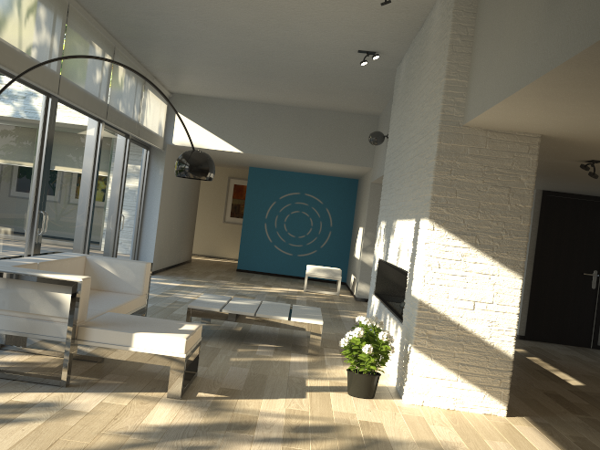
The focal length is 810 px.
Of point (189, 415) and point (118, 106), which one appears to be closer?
point (189, 415)

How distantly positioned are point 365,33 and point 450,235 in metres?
2.97

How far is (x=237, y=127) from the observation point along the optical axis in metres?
13.4

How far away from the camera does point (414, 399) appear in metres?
5.64

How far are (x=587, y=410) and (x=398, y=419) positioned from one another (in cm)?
196

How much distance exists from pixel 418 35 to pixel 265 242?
9.64 meters

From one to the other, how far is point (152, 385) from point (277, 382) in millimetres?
1006

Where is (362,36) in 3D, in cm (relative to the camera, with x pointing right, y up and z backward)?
(61, 186, -799)

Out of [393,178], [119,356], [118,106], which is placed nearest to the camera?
[119,356]

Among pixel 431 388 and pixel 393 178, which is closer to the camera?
pixel 431 388

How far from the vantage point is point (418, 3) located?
666 cm

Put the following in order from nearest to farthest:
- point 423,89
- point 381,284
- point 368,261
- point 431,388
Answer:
1. point 431,388
2. point 423,89
3. point 381,284
4. point 368,261

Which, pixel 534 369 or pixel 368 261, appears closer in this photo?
pixel 534 369

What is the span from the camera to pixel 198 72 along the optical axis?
1111 cm

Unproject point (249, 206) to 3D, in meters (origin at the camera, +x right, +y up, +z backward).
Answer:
(-1.06, 0.38, -16.81)

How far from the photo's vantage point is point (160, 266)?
14207 mm

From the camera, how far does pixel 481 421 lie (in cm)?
541

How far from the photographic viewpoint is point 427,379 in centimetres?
565

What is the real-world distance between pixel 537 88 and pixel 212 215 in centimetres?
1692

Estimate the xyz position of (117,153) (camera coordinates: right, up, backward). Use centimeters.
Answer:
(-249, 97, -1090)

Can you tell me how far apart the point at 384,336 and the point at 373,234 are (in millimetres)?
7848

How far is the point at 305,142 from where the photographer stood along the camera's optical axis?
13.4 m

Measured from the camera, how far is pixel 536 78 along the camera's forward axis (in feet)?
12.7
